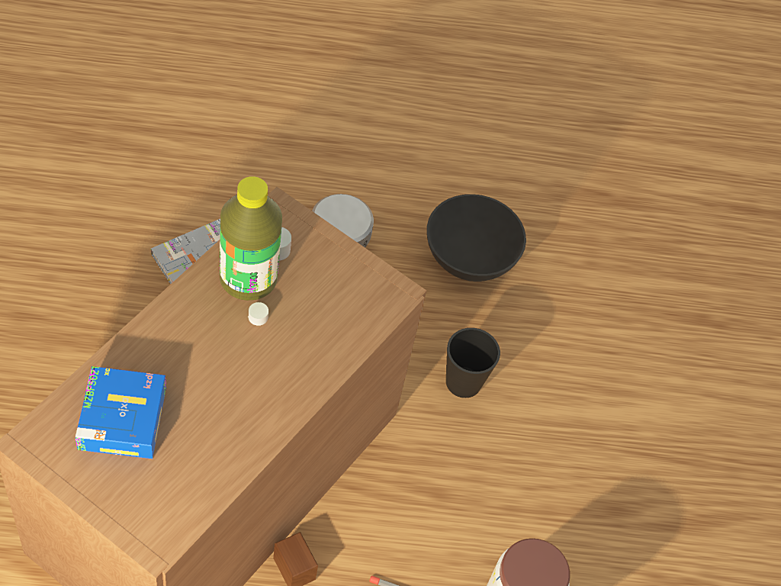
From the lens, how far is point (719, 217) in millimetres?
1942

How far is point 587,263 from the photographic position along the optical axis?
73.62 inches

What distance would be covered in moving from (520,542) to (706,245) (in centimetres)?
62.4

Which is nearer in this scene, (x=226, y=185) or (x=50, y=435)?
(x=50, y=435)

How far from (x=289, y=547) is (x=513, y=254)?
528 millimetres

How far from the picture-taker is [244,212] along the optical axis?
135.0 centimetres

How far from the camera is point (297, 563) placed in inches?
60.33

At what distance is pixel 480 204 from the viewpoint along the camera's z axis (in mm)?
1855

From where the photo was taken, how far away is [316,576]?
61.49 inches

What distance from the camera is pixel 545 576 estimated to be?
1467 mm

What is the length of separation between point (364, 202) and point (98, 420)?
0.629 meters

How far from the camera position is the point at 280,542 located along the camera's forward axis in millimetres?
1544

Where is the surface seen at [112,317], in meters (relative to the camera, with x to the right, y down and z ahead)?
(-0.357, 0.032, 1.736)

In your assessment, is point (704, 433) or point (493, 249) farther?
point (493, 249)

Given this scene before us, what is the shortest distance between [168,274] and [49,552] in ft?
1.425

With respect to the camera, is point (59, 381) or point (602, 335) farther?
point (602, 335)

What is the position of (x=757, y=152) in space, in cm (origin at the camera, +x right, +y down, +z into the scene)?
(54.9, -21.0, 202.1)
